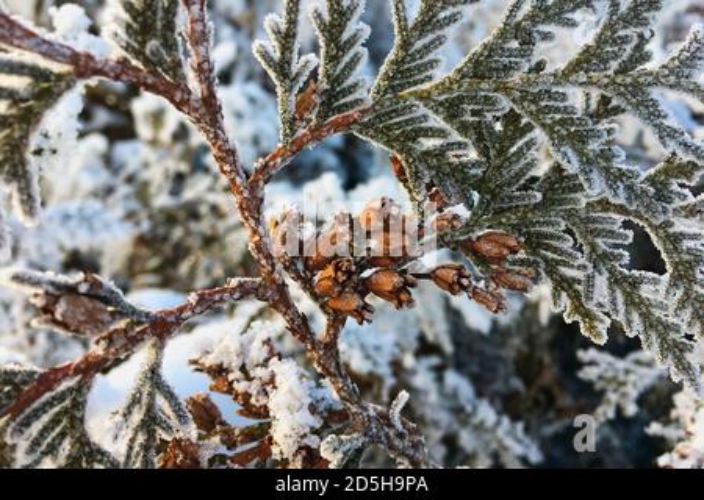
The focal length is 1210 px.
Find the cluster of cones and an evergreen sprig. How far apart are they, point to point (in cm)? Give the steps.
Cluster of cones: pixel (388, 258), depth ≈ 28.0 cm
Evergreen sprig: pixel (149, 413), depth ≈ 26.6 cm
Gap in the image plane ≈ 6.3 cm
Depth gap = 28.0 - 26.6 = 1.4 cm
Total distance = sqrt(gap in the image plane^2 + depth gap^2) = sqrt(6.3^2 + 1.4^2) = 6.5 cm
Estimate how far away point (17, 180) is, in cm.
23.9
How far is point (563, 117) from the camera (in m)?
0.268
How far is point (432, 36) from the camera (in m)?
0.273
